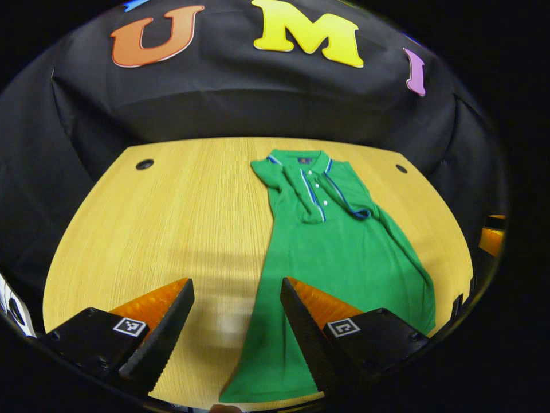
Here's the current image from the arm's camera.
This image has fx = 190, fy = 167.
- What's the depth of the spot at <114, 189> in this frame?
- Measured from the camera, the spot at <114, 189> is 0.298 m away.
- I'd like to know the distance between the spot at <377, 273> and the spot at <114, 189>.
- As the crow flies, the spot at <377, 273> to the spot at <114, 189> is 0.556 m.
- How far is the spot at <208, 186> from the spot at <376, 246>?
- Between the spot at <208, 186> and the spot at <376, 246>, the distance is 0.344 m.
- How long would a straight line from the spot at <180, 257> to the spot at <140, 96> be?
- The actual distance between the spot at <180, 257> and the spot at <140, 96> is close to 0.527 m.
- Compare the depth of the spot at <377, 273> and the spot at <208, 186>; which is closer to the camera?
- Comparing the spot at <377, 273> and the spot at <208, 186>, the smaller distance from the camera belongs to the spot at <377, 273>.
- Of the spot at <140, 96> and the spot at <221, 260>, is the latter farther from the camera?
- no
